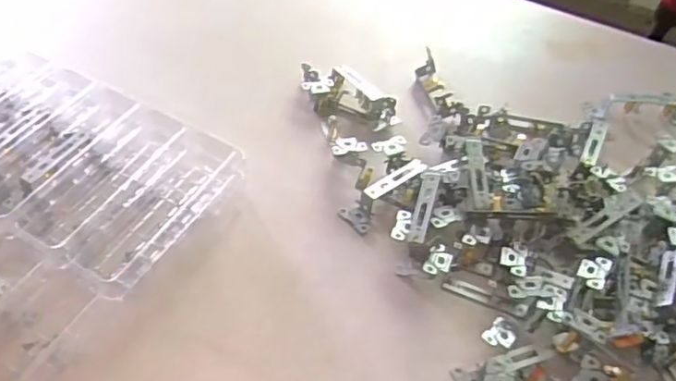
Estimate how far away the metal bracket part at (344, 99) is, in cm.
61.7
